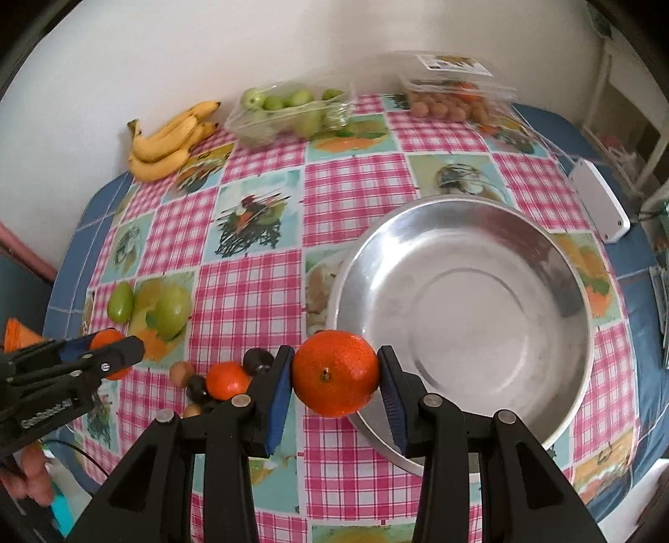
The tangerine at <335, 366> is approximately 3.7 cm in width.
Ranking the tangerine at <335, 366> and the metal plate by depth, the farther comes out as the metal plate.
